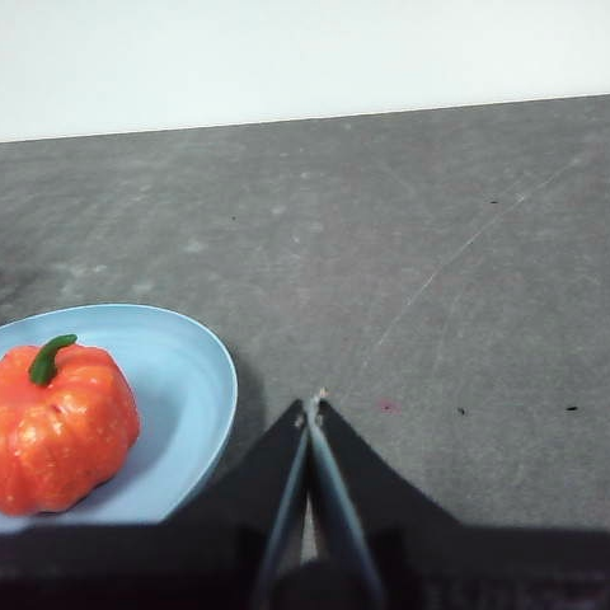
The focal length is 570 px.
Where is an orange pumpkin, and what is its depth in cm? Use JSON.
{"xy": [43, 418], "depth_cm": 23.5}
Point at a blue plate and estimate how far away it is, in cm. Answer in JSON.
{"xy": [177, 365], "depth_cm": 33.5}
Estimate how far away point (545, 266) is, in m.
0.39
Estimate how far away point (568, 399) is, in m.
0.29
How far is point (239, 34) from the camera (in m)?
0.69
